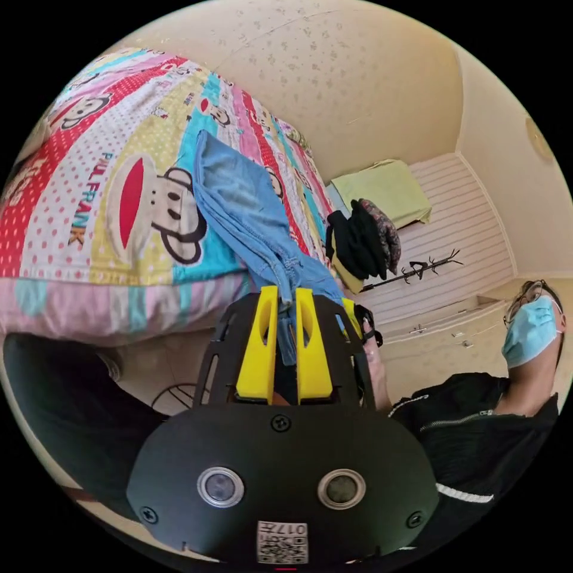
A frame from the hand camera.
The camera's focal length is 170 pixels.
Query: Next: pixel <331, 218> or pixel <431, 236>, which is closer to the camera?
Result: Pixel <331, 218>, by the look of it.
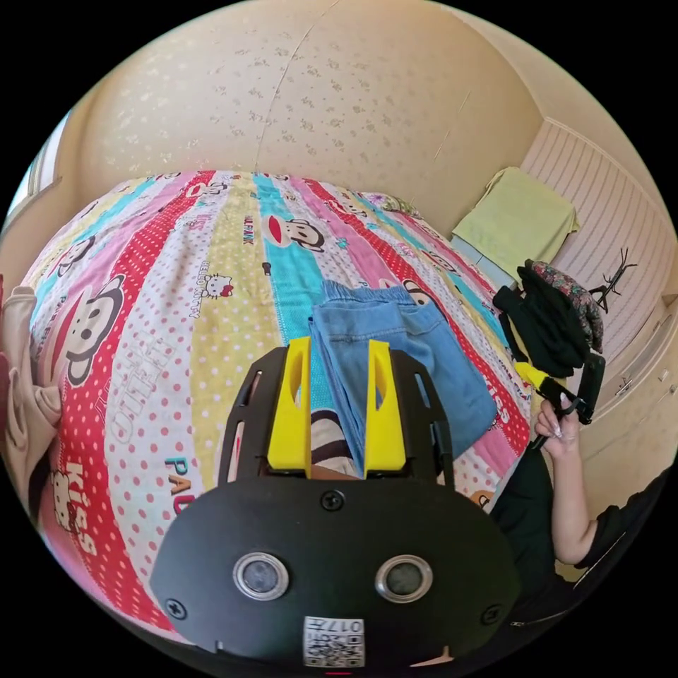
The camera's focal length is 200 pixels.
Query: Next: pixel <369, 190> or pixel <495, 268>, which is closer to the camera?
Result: Pixel <369, 190>, by the look of it.
